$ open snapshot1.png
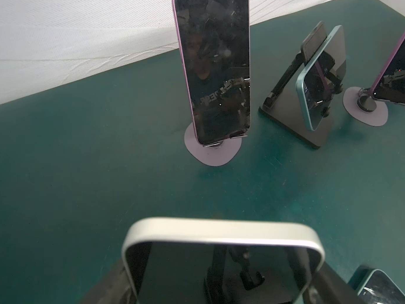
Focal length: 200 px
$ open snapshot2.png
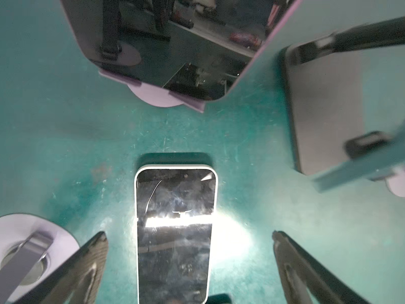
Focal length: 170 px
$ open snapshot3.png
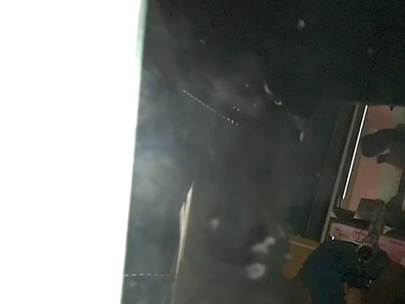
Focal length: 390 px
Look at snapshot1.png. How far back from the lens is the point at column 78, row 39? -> about 0.313 m
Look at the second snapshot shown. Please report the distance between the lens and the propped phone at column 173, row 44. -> about 0.063 m
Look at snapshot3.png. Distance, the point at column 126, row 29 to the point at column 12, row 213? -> about 0.219 m
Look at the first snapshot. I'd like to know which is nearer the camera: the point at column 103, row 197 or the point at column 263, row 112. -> the point at column 103, row 197
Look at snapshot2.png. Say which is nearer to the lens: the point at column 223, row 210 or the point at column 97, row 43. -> the point at column 97, row 43
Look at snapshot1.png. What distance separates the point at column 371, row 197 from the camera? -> about 0.266 m
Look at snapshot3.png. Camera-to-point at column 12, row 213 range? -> about 0.467 m
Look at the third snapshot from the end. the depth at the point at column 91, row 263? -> about 0.232 m
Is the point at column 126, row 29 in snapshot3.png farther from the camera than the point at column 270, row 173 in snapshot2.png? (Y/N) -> Y
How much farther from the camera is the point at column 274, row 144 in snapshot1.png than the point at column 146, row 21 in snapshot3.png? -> 0.228 m
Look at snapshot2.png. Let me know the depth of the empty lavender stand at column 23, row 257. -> about 0.123 m
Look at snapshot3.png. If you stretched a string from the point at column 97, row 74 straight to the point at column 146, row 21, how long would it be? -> about 0.432 m
